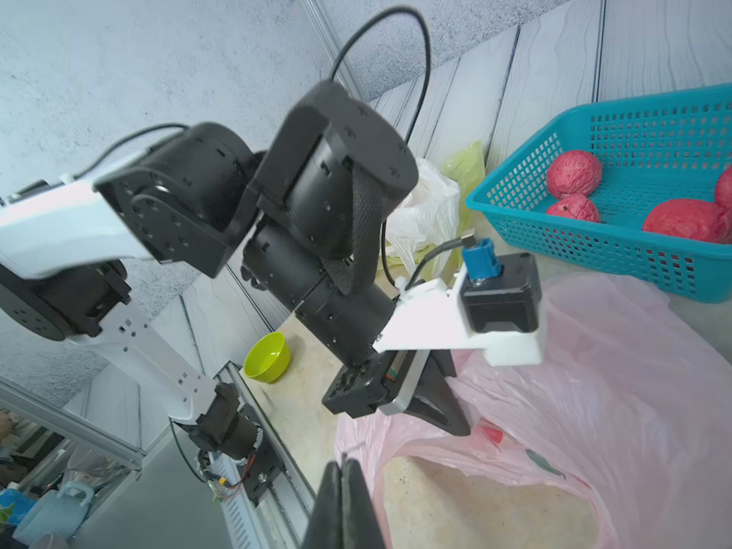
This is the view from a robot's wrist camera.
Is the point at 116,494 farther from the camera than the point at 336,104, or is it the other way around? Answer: I'd go with the point at 116,494.
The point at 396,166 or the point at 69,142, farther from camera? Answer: That would be the point at 69,142.
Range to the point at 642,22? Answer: I'd say 49.4 centimetres.
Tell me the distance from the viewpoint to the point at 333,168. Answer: About 14.1 centimetres from the camera.
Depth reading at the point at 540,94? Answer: Roughly 60.6 centimetres.
